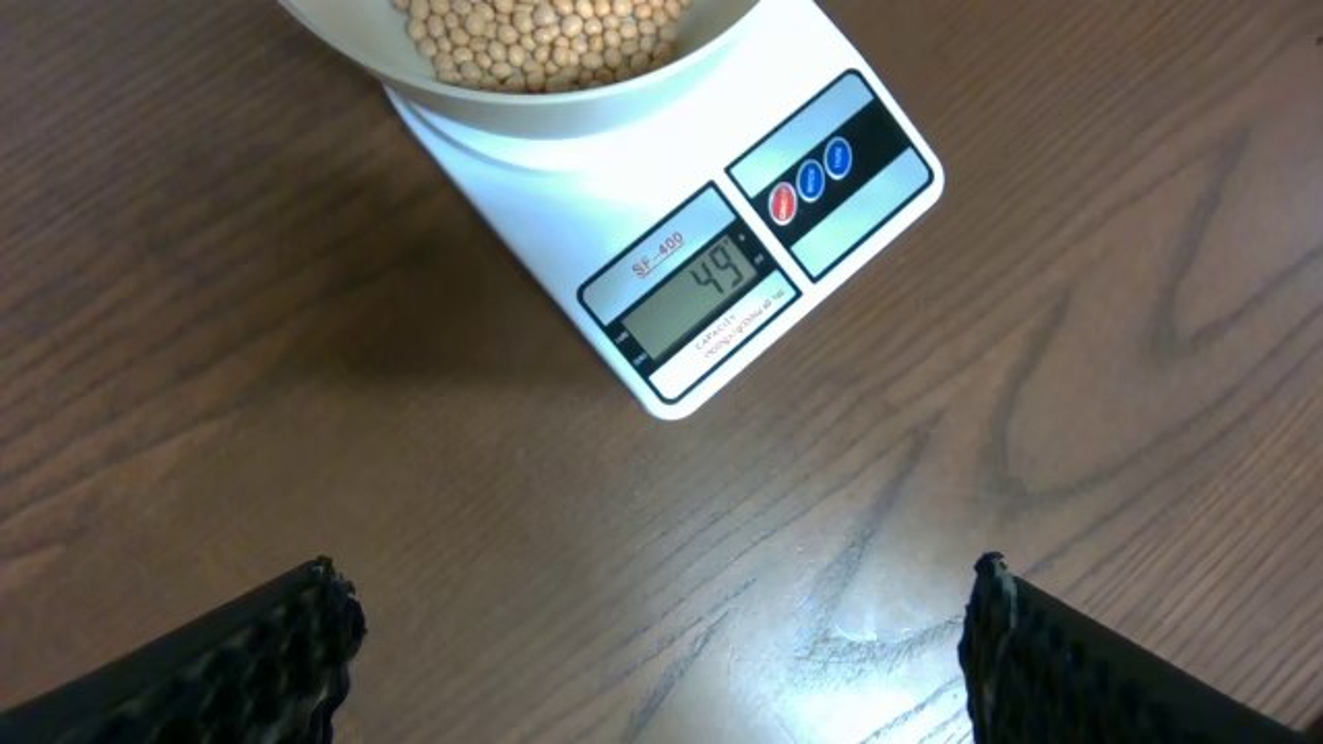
Question: Assuming the axes x forward, y left, z up, what is the location of the display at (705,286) in centimetres relative to the camera?
Answer: (25.2, -1.4, 3.2)

